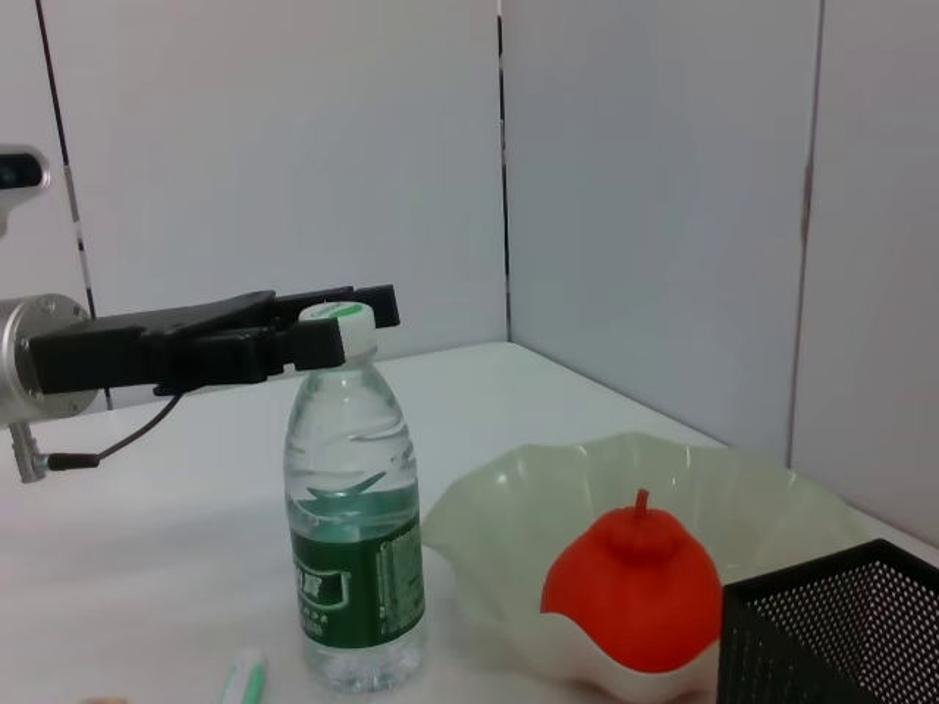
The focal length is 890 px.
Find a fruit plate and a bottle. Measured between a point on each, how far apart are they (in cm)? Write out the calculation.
Fruit plate: pixel (506, 519), depth: about 50.8 cm
Bottle: pixel (349, 468), depth: about 38.8 cm
Offset across the image: about 8.5 cm
Depth offset = 50.8 - 38.8 = 12.0 cm
Straight-line distance = sqrt(offset across the image^2 + depth offset^2) = sqrt(8.5^2 + 12.0^2) = 14.7 cm
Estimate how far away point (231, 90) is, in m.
0.77
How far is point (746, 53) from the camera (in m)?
0.59
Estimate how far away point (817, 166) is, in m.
0.55
